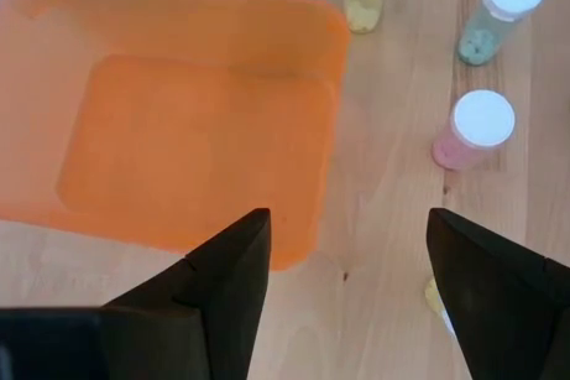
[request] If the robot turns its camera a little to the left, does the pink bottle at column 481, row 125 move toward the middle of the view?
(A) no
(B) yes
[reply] (A) no
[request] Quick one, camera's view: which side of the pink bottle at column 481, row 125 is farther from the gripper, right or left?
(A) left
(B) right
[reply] (B) right
